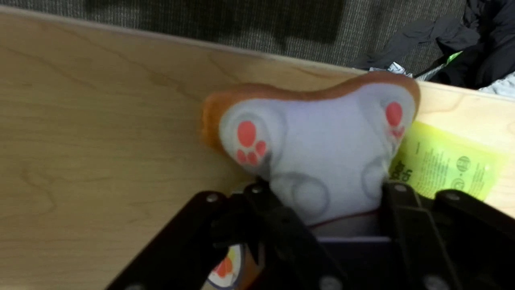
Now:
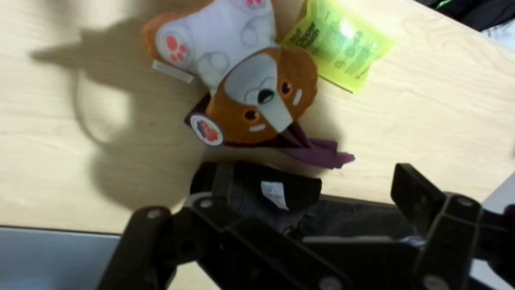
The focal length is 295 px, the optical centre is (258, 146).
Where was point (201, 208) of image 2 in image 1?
on the gripper
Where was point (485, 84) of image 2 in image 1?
out of view
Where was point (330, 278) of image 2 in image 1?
on the gripper
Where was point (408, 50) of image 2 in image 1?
out of view
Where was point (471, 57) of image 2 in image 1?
out of view
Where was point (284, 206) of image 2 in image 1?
out of view
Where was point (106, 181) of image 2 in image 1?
out of view
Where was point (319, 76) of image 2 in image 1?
hidden
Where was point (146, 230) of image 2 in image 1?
on the gripper
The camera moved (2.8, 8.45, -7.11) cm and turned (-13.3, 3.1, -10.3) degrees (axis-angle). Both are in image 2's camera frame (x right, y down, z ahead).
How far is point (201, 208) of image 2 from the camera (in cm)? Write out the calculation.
Match in image 1: it moves with the camera, so can't triangulate
Estimated depth ~ 11.2 cm
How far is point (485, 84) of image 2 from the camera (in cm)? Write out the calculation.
Match in image 1: out of view, so can't triangulate
Estimated depth ~ 34.3 cm
